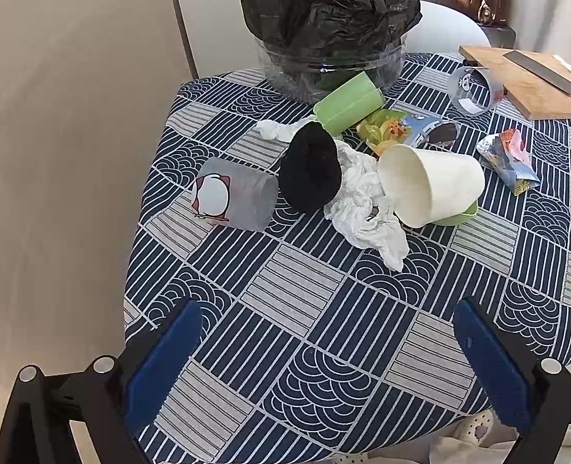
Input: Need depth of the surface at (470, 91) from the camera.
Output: 42.0 cm
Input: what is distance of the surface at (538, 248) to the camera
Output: 26.6 cm
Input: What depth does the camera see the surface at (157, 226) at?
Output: 34.8 cm
